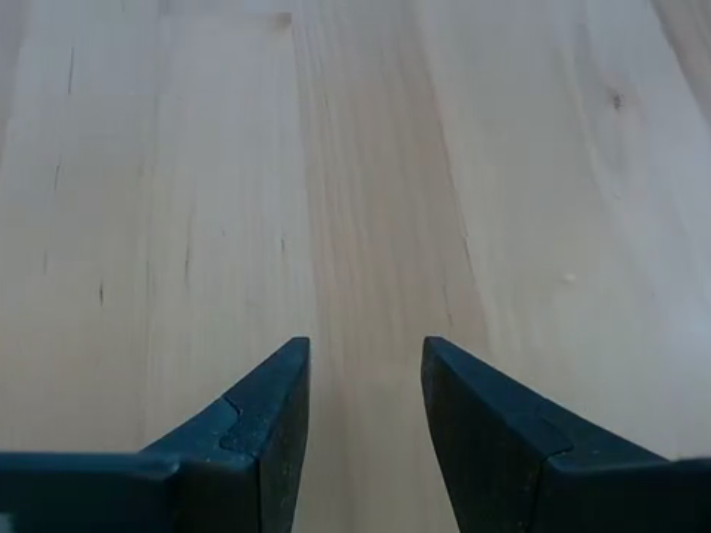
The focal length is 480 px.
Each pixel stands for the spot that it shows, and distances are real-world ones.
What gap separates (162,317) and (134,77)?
0.277ft

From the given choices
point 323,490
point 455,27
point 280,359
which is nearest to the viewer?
point 280,359

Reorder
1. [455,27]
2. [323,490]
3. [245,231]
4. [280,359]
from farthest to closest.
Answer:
[455,27], [245,231], [323,490], [280,359]

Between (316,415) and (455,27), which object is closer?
(316,415)

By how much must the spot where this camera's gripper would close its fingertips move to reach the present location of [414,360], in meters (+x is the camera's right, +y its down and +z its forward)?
(0.014, 0.005, 0.022)

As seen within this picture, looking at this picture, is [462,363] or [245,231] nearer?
[462,363]

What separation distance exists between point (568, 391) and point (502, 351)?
0.02 metres

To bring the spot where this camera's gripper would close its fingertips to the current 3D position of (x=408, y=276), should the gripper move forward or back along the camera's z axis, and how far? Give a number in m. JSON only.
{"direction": "forward", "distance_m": 0.031}

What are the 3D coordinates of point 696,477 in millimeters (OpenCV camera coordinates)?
(27, 16, 39)

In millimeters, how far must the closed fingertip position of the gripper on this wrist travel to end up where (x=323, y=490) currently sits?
37

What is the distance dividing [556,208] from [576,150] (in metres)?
0.03

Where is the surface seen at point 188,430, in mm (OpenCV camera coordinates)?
(-22, 22, 62)

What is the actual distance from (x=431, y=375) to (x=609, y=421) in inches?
2.58

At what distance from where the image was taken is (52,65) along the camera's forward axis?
0.15m

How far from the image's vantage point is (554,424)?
6.8 cm

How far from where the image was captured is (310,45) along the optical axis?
168 millimetres

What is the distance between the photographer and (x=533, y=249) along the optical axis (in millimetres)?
149

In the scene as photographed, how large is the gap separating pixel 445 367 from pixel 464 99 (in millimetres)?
110

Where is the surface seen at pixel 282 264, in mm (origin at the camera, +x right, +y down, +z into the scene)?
(-21, -1, 137)

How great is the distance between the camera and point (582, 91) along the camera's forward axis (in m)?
0.17

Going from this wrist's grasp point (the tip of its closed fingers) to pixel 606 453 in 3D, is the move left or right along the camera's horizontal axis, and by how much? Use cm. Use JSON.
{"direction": "right", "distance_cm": 2.9}

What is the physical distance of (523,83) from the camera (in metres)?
0.17

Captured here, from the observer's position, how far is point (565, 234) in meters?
0.15

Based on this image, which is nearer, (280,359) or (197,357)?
(280,359)

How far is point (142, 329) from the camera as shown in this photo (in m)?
0.12

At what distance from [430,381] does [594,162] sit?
0.11m

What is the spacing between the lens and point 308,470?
11.8 cm
